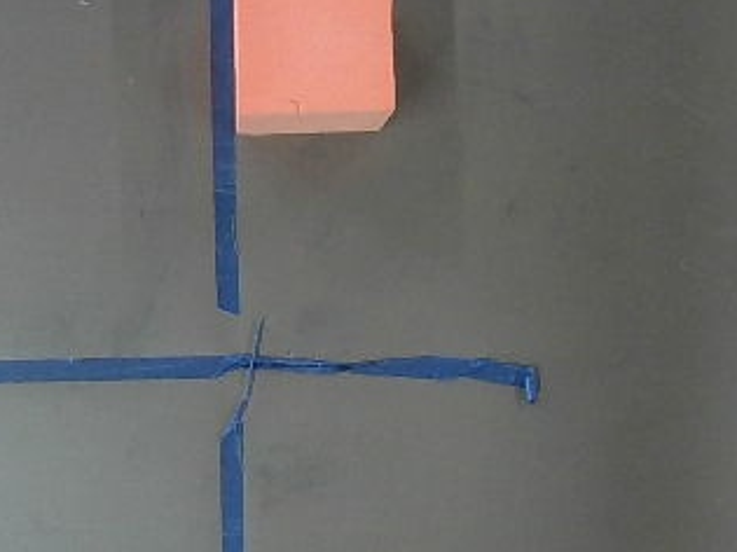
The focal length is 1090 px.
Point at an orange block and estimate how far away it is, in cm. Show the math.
Position in the image: (312, 8)
Endpoints: (238, 44), (392, 41)
Apparent span = √((392 - 238)² + (44 - 41)²) = 154 px
True span ≈ 5.9 cm
Depth = focal length × true span / apparent span = 1090 × 5.9 / 154 = 41.8 cm
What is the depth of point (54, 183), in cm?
47.6
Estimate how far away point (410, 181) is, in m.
0.475
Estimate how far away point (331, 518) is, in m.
0.481
